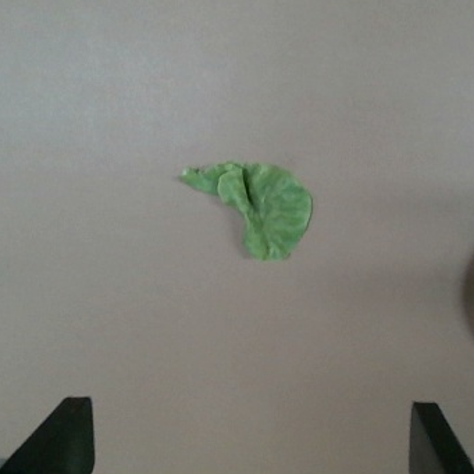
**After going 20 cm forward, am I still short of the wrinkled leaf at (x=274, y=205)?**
yes

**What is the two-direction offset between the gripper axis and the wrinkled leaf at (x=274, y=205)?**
left: 0.4 cm; up: 4.7 cm

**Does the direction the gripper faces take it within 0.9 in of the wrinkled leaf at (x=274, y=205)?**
no

